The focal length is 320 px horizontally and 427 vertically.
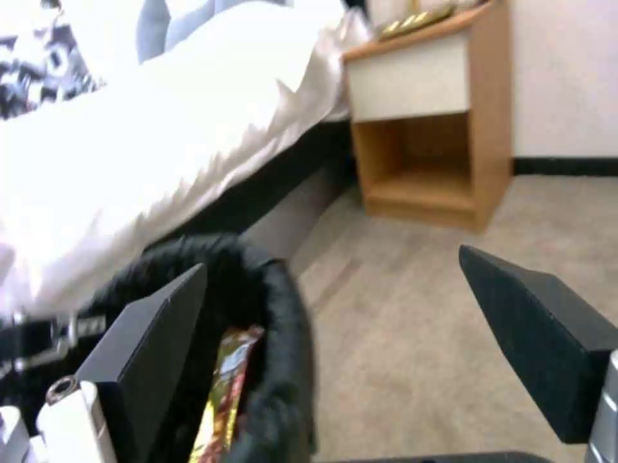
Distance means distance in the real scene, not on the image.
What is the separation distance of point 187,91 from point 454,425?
0.742 meters

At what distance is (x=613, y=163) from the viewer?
893 mm

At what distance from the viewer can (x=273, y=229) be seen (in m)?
1.001

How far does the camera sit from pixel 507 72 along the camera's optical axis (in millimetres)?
936

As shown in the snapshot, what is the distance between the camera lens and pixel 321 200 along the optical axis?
4.175 feet

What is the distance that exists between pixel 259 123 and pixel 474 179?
1.923 ft

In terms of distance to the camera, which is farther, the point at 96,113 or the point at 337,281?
the point at 337,281

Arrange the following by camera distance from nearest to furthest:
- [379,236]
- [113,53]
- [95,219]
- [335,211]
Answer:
[95,219] < [379,236] < [335,211] < [113,53]

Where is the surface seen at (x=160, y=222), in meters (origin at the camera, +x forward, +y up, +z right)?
(0.675, 0.009, -0.318)

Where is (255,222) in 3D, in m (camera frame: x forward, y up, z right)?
(0.930, 0.012, -0.158)

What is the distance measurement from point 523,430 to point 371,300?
391 millimetres

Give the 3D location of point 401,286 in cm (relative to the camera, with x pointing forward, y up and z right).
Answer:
(84.2, -11.6, 24.5)

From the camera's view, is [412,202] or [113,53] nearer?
[412,202]

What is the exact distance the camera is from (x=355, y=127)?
3.467 ft

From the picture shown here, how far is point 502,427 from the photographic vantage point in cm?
51.8

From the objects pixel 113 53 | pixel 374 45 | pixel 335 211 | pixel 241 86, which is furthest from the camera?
pixel 113 53

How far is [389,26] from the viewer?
0.909 m

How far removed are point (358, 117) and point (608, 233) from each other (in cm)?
68.0

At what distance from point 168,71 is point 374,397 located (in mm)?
696

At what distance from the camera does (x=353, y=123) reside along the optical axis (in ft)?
3.450

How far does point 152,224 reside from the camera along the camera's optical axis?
65.9 cm

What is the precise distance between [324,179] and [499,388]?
2.806 feet

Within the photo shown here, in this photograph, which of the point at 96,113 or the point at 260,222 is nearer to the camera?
the point at 96,113
